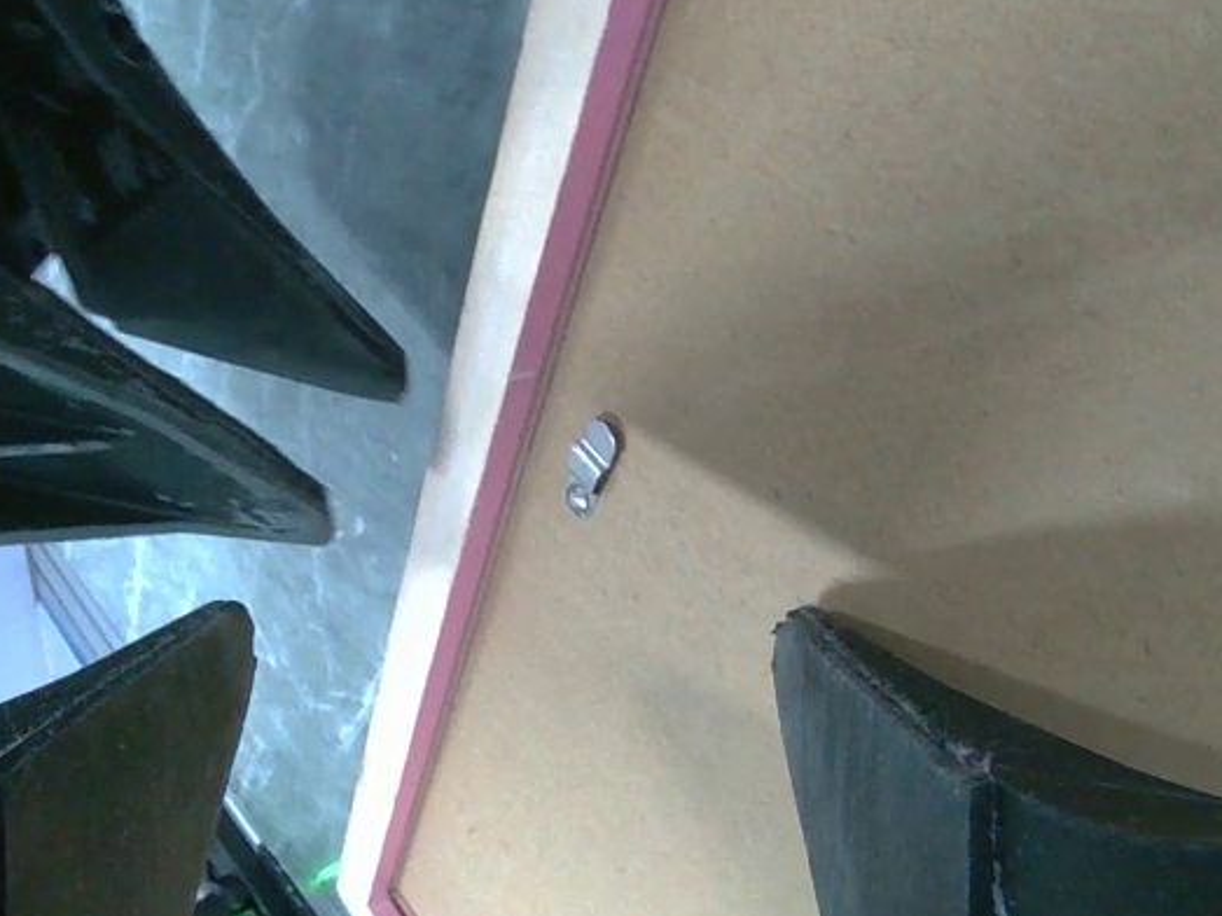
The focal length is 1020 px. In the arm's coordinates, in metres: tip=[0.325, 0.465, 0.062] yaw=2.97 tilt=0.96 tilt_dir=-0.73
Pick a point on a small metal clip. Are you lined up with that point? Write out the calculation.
Small metal clip: at (592, 461)
Where the gripper would land, going straight down: (678, 556)
Offset right in the picture ≈ -0.019 m
Offset up in the picture ≈ 0.012 m
Picture right, in the arm's axes = (cos(yaw), sin(yaw)) = (cos(2.97), sin(2.97)) = (-0.985, 0.171)
Picture up, in the arm's axes = (-sin(yaw), cos(yaw)) = (-0.171, -0.985)
Move = offset right × picture right + offset up × picture up = -0.019 × (-0.985, 0.171) + 0.012 × (-0.171, -0.985) = (0.017, -0.015) m
Goal = tip + move = (0.325, 0.465) + (0.017, -0.015) = (0.342, 0.450) m
Distance to move = √(0.017² + (-0.015)²) = 0.023 m
Lined up (within 0.02 m)? 0.023 ≥ 0.02, so no
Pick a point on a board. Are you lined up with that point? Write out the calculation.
Board: at (1064, 246)
Where the gripper would land, going straight down: (678, 556)
Offset right in the picture ≈ 0.052 m
Offset up in the picture ≈ 0.058 m
Picture right, in the arm's axes = (cos(yaw), sin(yaw)) = (cos(2.97), sin(2.97)) = (-0.985, 0.171)
Picture up, in the arm's axes = (-sin(yaw), cos(yaw)) = (-0.171, -0.985)
Move = offset right × picture right + offset up × picture up = 0.052 × (-0.985, 0.171) + 0.058 × (-0.171, -0.985) = (-0.061, -0.048) m
Goal = tip + move = (0.325, 0.465) + (-0.061, -0.048) = (0.264, 0.417) m
Distance to move = √((-0.061)² + (-0.048)²) = 0.078 m
Lined up (within 0.02 m)? 0.078 ≥ 0.02, so no
